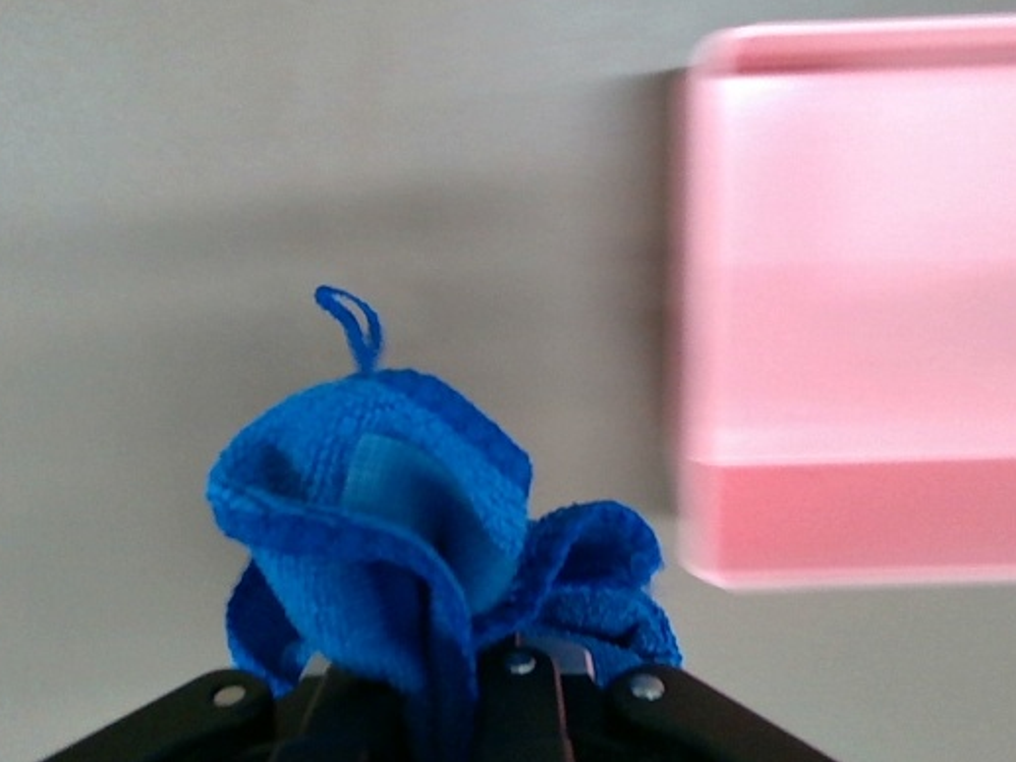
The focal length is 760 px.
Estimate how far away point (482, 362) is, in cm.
41.7
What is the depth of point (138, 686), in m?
0.489
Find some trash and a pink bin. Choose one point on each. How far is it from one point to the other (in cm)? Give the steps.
Trash: pixel (378, 519), depth ≈ 11.2 cm
Pink bin: pixel (918, 305), depth ≈ 39.9 cm
Difference in the image plane ≈ 23.8 cm
Depth difference = 39.9 - 11.2 = 28.7 cm
Straight-line distance = sqrt(difference in the image plane^2 + depth difference^2) = sqrt(23.8^2 + 28.7^2) = 37.3 cm
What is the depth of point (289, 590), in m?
0.111
